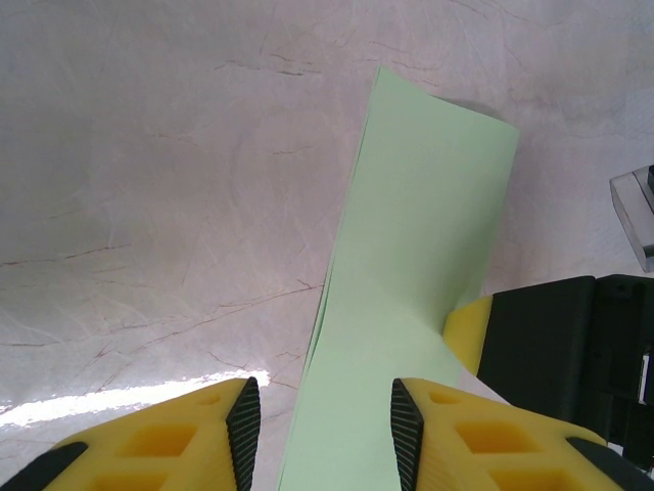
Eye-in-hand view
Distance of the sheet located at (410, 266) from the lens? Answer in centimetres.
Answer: 19.4 centimetres
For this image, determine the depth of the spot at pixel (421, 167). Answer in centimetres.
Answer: 18.5 centimetres
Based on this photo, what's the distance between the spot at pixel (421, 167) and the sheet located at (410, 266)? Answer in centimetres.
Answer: 4.7 centimetres
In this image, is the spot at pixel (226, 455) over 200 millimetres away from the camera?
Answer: no
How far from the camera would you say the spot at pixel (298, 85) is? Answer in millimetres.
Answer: 142 millimetres
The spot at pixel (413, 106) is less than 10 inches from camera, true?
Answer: yes
